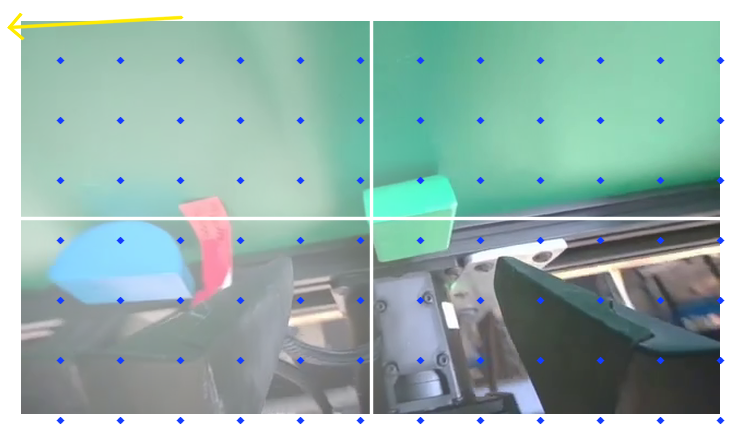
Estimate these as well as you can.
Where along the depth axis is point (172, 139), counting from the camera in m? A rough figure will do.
0.11 metres.

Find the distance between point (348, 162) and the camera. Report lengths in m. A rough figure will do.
0.13 metres.

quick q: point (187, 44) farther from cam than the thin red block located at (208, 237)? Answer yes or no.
No.

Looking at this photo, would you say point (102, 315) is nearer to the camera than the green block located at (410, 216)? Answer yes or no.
No.

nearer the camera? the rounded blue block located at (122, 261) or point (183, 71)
Point (183, 71).

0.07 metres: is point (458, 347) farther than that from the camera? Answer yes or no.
Yes.

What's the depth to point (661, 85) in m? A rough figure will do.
0.13 metres.

